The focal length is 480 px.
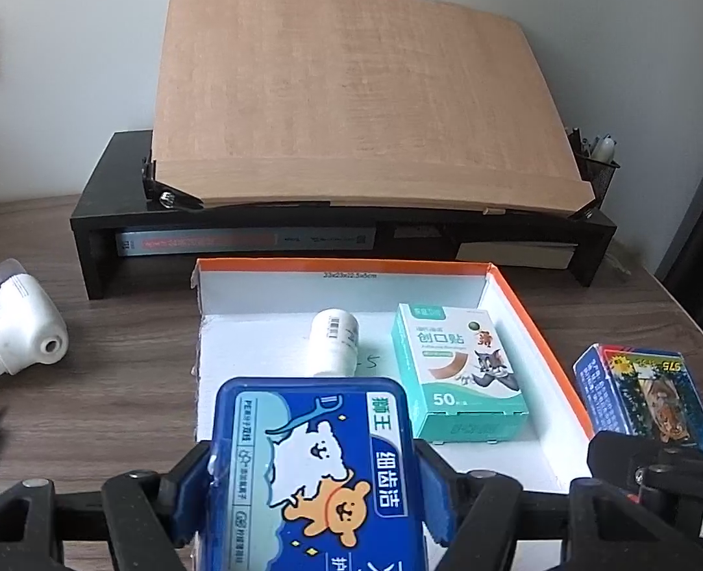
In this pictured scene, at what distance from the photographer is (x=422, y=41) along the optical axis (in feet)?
1.423

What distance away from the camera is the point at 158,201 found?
0.327 metres

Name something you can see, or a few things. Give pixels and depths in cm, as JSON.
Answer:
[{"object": "tray", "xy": [551, 421], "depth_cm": 28.6}, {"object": "glossy blue plastic floss case", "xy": [315, 482], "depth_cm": 11.4}]

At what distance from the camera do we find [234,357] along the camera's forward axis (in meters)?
0.317

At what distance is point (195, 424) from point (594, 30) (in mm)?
646

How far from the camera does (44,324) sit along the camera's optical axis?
0.260 meters

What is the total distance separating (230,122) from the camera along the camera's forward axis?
0.353 meters

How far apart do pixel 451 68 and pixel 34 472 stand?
0.472 m

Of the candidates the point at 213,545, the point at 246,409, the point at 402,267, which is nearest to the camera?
the point at 213,545

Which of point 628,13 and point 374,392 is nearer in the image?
point 374,392

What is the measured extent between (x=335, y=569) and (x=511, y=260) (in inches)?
16.11

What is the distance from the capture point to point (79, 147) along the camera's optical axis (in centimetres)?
46.7

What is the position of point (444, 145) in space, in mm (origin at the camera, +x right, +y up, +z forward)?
(80, 120, 395)

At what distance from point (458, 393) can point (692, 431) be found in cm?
14.7

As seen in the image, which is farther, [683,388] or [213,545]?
[683,388]

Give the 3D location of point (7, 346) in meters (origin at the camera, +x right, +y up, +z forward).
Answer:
(-0.218, -0.033, 0.250)

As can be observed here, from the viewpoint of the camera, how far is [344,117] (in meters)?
0.379

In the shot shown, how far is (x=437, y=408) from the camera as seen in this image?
266 millimetres
